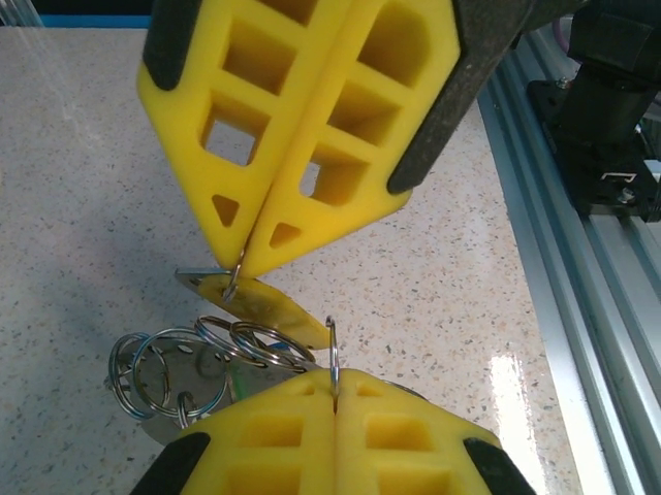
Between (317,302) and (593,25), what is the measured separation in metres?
0.287

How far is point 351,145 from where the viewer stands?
6.8cm

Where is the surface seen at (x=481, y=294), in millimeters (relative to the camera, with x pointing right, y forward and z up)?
(103, 274, -33)

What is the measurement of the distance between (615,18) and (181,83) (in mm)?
343

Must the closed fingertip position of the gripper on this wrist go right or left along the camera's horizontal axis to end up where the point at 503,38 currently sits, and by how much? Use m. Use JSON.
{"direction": "right", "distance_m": 0.026}

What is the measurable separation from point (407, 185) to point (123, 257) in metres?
0.288

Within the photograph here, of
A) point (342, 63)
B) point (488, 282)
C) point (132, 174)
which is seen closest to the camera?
point (342, 63)

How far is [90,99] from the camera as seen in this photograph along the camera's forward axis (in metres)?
0.456

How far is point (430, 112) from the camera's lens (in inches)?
2.66

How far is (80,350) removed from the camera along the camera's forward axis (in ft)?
0.837

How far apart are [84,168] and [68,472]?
0.270 m

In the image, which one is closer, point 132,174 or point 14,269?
point 14,269

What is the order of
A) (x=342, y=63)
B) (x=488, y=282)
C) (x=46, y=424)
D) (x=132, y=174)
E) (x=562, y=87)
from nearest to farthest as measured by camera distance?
(x=342, y=63) → (x=46, y=424) → (x=488, y=282) → (x=132, y=174) → (x=562, y=87)

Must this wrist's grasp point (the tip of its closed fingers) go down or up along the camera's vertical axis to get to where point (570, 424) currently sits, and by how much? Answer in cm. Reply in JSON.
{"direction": "down", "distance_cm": 6.5}

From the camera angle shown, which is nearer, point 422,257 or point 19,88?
point 422,257

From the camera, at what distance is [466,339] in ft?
0.828

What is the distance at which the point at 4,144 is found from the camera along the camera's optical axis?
1.317 feet

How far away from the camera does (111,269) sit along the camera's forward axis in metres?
0.296

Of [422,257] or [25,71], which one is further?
[25,71]

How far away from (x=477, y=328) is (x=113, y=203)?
307 mm

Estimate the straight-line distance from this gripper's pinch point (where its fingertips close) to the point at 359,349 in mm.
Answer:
162

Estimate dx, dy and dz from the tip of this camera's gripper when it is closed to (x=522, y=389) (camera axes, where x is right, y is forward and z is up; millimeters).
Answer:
(110, 139, -49)

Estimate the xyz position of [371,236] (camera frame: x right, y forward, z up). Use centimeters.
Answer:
(3.1, 31.0, 0.8)

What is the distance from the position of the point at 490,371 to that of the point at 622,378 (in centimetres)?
7.8

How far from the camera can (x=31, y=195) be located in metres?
0.351

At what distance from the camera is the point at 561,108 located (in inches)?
14.59

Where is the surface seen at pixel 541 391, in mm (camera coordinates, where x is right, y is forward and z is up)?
(122, 230, -84)
